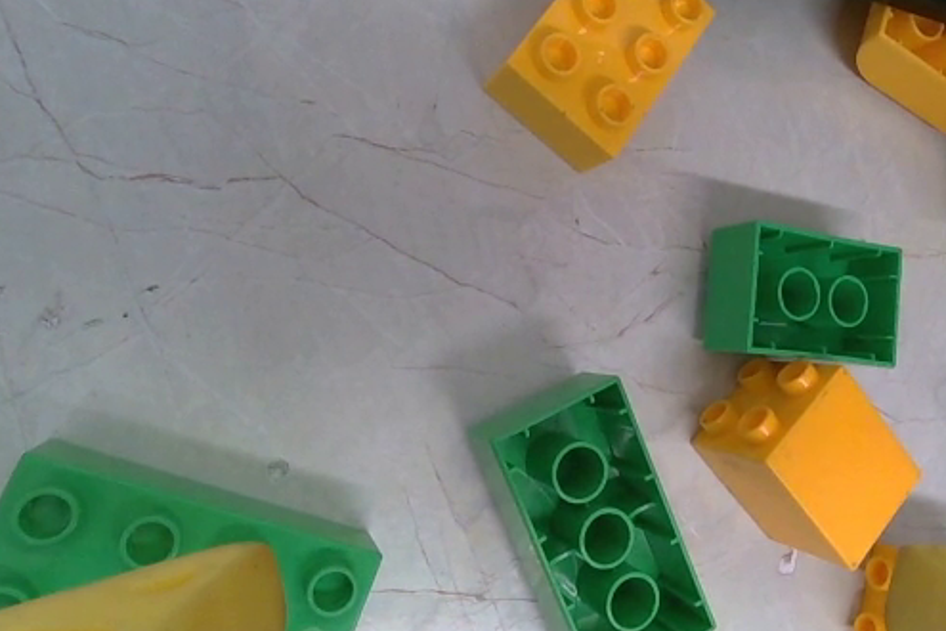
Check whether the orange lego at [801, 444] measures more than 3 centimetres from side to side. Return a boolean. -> true
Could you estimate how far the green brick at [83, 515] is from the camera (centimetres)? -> about 12.4 centimetres
